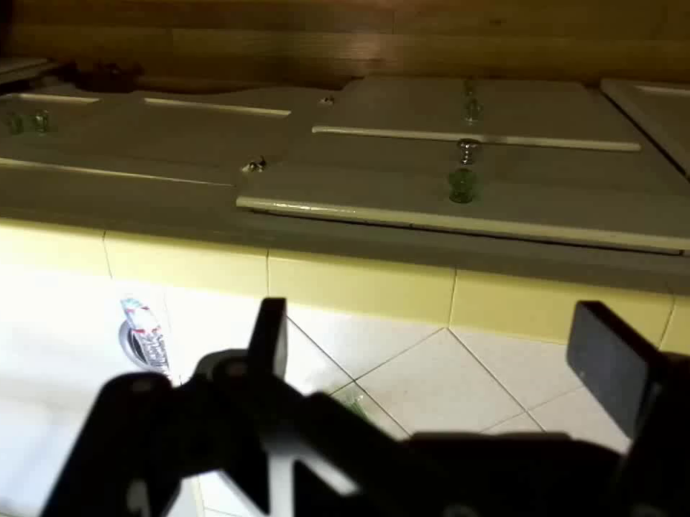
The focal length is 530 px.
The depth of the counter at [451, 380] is 47.0 centimeters.
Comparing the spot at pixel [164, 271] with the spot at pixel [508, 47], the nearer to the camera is the spot at pixel [164, 271].
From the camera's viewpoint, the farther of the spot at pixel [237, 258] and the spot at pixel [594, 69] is the spot at pixel [594, 69].
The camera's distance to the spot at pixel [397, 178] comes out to 59.0 centimeters.
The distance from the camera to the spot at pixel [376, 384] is 49.0 centimeters.
